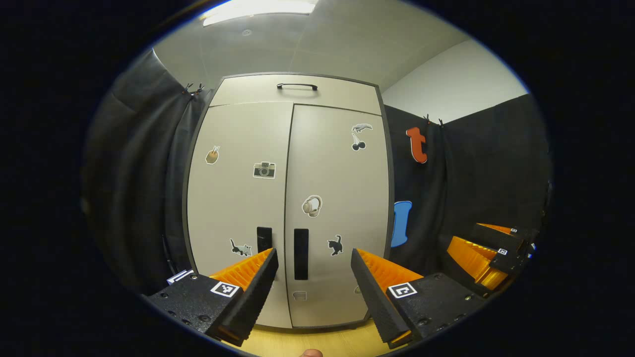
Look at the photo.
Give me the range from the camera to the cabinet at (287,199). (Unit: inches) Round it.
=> That's 13 inches.
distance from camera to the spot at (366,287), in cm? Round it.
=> 8 centimeters or so.
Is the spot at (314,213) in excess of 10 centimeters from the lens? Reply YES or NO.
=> YES.
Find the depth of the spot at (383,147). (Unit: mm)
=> 374 millimeters from the camera.
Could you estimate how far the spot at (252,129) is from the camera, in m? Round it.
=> Roughly 0.33 meters.
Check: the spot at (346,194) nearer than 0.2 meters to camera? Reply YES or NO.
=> NO.
